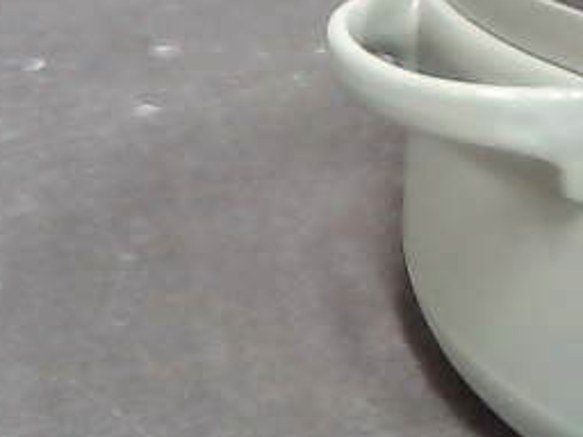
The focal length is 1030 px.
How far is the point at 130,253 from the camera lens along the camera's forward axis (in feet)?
1.234

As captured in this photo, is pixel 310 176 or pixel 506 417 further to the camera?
pixel 310 176

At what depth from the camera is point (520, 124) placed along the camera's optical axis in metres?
0.193

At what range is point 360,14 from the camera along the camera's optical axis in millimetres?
232

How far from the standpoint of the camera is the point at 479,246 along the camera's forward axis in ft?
0.805

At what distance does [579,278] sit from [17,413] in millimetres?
172

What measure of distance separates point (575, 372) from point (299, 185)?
0.659 ft

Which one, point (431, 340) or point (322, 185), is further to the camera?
point (322, 185)

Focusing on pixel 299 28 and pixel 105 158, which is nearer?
pixel 105 158

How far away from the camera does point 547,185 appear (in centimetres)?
21.3

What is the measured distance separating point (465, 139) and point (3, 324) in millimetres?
199

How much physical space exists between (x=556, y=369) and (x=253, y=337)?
0.396 ft

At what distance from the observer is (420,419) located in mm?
291

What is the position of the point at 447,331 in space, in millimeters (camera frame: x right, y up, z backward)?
(42, -30, -276)

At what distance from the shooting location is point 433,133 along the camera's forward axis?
20.1cm

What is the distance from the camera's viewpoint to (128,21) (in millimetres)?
581

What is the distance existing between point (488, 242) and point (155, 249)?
0.547ft

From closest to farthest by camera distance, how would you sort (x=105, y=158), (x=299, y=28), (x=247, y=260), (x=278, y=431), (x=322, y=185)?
(x=278, y=431) < (x=247, y=260) < (x=322, y=185) < (x=105, y=158) < (x=299, y=28)

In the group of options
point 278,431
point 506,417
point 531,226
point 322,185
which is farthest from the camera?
point 322,185

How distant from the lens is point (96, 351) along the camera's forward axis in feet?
1.075

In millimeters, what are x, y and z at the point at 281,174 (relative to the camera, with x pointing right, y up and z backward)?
(-4, 18, -421)

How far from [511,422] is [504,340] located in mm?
26

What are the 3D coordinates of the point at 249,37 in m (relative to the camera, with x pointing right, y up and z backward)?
(-0.021, 0.094, -0.553)
